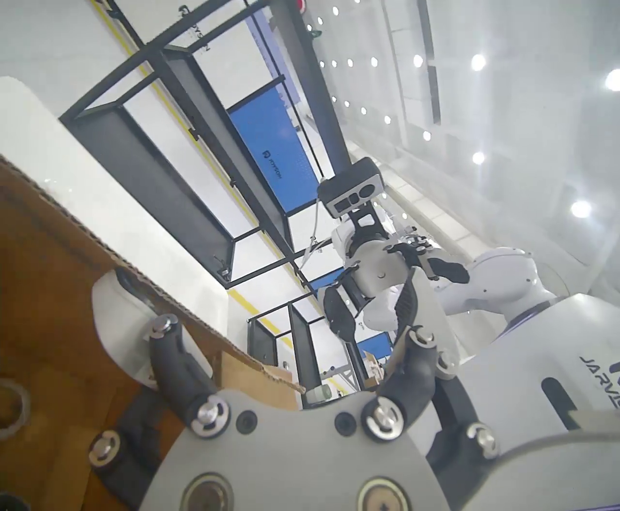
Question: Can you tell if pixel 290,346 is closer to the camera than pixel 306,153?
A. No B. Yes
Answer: B. Yes

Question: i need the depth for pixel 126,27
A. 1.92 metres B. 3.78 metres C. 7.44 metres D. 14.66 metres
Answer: A. 1.92 metres

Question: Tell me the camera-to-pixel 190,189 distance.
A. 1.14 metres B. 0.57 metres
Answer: A. 1.14 metres

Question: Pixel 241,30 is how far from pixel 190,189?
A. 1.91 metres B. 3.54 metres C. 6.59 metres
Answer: A. 1.91 metres

